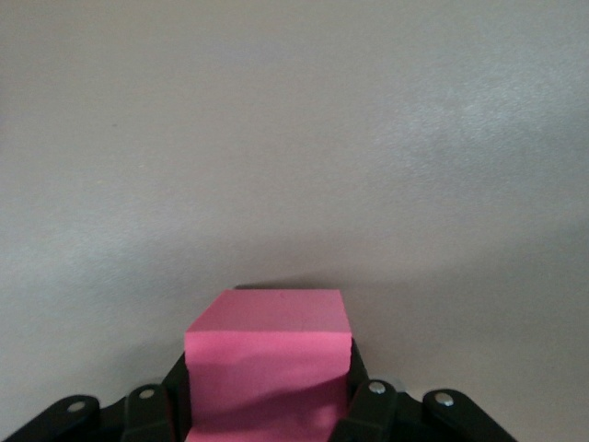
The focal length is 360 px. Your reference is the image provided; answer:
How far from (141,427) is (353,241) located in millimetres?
122

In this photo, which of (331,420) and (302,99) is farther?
(302,99)

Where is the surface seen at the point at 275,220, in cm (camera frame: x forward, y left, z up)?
(18.4, 1.1, 0.1)

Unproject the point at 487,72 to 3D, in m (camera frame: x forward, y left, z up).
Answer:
(0.170, -0.092, 0.073)

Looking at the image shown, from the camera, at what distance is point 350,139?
0.18m

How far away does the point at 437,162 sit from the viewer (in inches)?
6.89

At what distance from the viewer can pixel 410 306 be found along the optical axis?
181 mm

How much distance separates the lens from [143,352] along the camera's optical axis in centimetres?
19.6

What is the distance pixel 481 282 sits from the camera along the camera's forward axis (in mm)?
177

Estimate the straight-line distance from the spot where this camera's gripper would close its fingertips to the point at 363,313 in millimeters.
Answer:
51

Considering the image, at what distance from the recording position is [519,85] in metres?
0.17

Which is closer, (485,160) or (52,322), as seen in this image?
(485,160)

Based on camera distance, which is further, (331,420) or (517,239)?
(517,239)

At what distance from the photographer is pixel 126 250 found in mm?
193

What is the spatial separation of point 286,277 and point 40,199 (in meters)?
0.14

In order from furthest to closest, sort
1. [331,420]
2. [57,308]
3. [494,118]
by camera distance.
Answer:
[57,308]
[494,118]
[331,420]

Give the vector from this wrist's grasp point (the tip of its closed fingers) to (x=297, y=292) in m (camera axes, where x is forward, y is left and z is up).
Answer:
(0.011, -0.011, 0.025)

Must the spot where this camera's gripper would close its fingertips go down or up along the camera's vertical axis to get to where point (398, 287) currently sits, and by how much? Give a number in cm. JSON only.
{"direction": "up", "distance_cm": 2.7}

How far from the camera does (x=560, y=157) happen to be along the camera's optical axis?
170mm

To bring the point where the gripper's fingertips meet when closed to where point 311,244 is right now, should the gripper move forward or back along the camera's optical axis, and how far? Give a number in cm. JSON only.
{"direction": "forward", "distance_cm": 2.0}

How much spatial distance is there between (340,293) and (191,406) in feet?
0.29

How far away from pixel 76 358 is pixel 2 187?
0.10 meters

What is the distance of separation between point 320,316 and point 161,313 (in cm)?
9.9

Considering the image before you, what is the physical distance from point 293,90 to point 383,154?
0.06 m

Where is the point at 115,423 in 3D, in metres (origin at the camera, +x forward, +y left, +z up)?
(0.105, 0.054, -0.059)

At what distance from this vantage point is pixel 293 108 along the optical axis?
0.591 feet

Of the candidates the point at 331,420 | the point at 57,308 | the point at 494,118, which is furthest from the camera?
the point at 57,308
